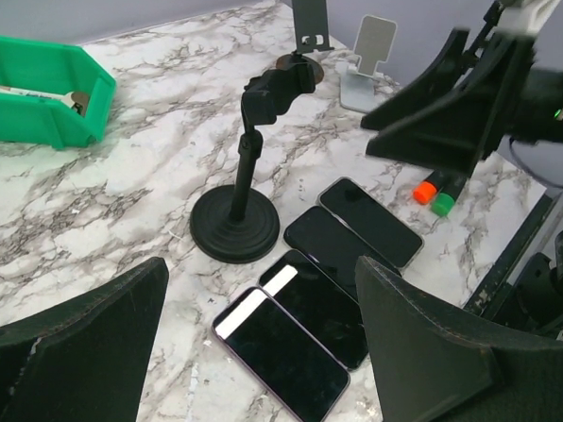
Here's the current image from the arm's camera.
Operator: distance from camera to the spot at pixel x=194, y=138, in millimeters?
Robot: Looks like 546 millimeters.
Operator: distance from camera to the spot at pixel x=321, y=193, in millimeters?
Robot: Looks like 522 millimeters.
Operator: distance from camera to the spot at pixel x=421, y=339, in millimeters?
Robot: Looks like 82 millimeters.
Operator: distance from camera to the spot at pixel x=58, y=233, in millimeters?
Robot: Looks like 411 millimeters.
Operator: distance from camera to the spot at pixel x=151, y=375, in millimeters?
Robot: Looks like 347 millimeters.
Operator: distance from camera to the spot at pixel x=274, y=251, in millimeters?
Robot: Looks like 460 millimeters.
